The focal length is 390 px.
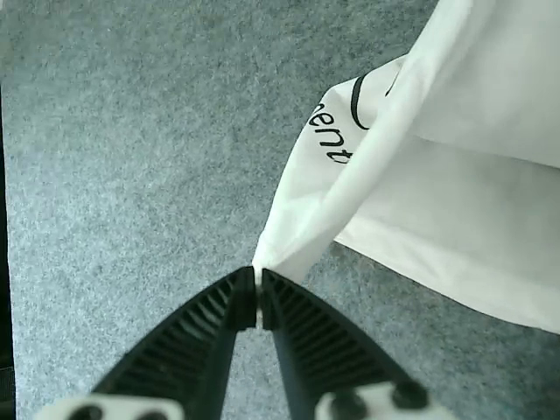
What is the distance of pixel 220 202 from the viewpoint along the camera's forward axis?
294mm

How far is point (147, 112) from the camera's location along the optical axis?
344 mm

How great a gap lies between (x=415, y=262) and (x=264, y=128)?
0.138 metres

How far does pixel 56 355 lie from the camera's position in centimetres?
37.4

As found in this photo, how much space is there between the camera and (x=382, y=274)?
23.0 cm

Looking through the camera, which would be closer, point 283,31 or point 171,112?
point 283,31

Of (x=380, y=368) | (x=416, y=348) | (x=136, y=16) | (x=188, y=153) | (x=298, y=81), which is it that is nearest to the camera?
(x=380, y=368)

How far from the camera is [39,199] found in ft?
1.352

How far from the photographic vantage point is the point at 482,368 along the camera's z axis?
0.200 metres

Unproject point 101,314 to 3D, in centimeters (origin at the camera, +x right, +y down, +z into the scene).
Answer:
(-15.6, 9.1, 34.8)

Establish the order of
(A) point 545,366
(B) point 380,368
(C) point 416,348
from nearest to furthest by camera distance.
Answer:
1. (B) point 380,368
2. (A) point 545,366
3. (C) point 416,348

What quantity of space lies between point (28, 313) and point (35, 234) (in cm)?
8.1

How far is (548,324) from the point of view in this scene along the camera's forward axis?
187 mm

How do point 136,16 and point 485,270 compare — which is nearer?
point 485,270

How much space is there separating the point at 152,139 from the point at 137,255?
0.099 m

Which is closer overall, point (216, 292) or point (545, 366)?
point (216, 292)

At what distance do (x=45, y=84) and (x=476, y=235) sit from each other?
0.446m

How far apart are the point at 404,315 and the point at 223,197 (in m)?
0.149

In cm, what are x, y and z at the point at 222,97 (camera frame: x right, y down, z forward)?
(-4.3, -8.7, 30.3)

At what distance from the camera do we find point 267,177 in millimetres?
276

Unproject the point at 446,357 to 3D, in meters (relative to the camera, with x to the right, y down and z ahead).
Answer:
(0.088, 0.077, 0.209)

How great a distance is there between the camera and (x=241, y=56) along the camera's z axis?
298 millimetres

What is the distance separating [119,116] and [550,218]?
1.106ft
